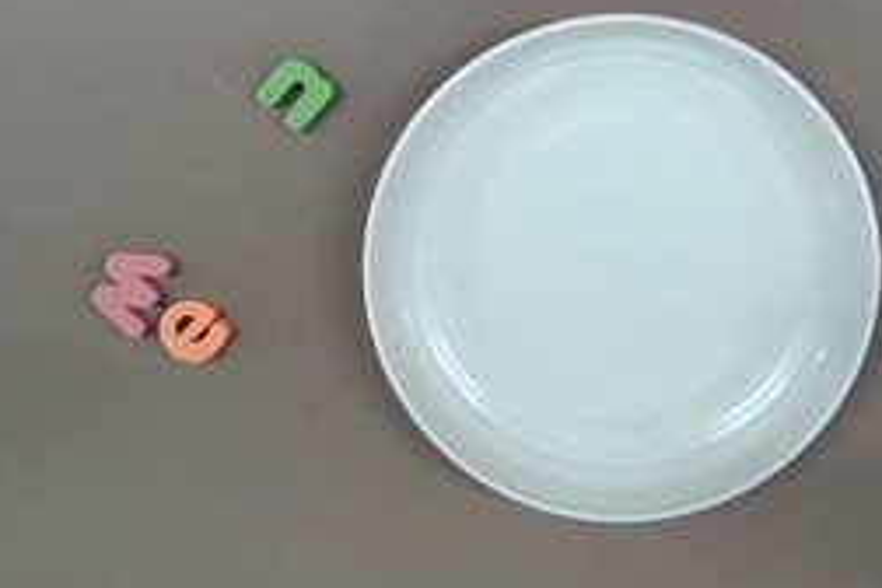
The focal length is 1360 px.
What's the plate at [621, 257]'s width? Round it.
Something like 8 inches.

Let me know the depth of the plate at [621, 257]. Round it.
Its depth is about 21 inches.

